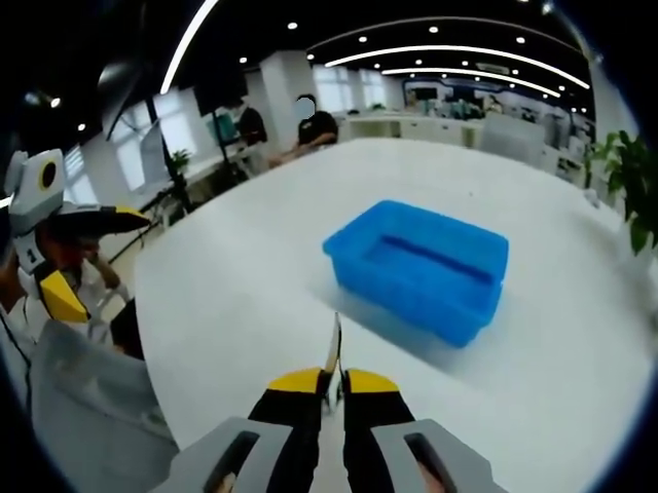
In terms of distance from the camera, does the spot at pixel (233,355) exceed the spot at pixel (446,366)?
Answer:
yes
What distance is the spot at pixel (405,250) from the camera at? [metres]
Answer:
0.268
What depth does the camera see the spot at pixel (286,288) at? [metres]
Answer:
0.256
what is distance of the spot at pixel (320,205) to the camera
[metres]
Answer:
0.418
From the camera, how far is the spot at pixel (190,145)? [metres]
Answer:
2.754
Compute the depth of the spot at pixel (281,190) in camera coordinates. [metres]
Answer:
0.540
